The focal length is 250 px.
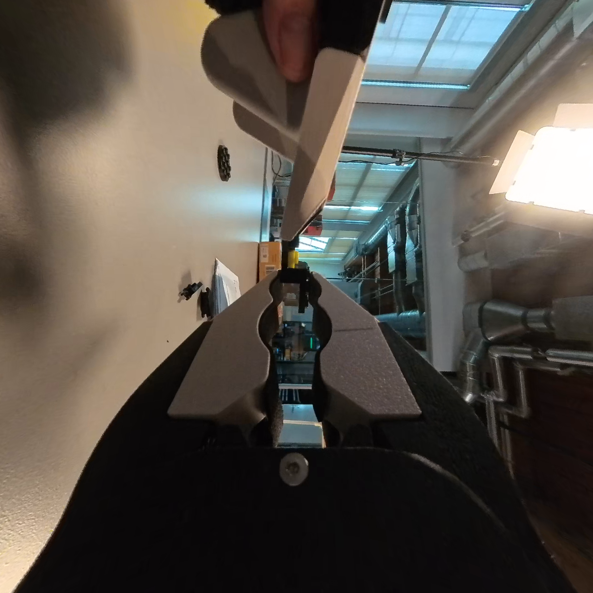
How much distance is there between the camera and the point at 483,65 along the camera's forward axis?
8.741ft

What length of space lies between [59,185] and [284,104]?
8.0cm

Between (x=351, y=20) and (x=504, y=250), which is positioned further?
(x=504, y=250)

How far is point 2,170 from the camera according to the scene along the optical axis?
6.4 centimetres

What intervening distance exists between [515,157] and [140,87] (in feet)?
3.451

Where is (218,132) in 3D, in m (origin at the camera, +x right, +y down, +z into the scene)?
(-0.073, -0.153, 0.234)

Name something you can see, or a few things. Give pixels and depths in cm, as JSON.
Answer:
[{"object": "lit panel lamp", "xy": [552, 166], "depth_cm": 75.2}, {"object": "table", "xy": [96, 224], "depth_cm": 9.5}]

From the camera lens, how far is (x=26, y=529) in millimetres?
73

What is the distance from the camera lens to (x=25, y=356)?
0.071 m

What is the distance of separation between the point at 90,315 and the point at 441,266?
3421mm

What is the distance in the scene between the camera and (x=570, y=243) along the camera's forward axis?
5.918ft

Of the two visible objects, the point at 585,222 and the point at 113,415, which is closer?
the point at 113,415

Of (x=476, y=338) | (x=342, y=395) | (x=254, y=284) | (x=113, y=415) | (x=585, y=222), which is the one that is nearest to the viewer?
(x=342, y=395)

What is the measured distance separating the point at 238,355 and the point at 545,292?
347.6 cm

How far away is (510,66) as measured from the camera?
2622 mm

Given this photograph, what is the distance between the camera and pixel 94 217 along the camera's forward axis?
94 millimetres

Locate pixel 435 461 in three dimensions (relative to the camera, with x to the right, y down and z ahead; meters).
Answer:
(0.031, 0.036, 0.055)

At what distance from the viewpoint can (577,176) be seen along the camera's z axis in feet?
2.380
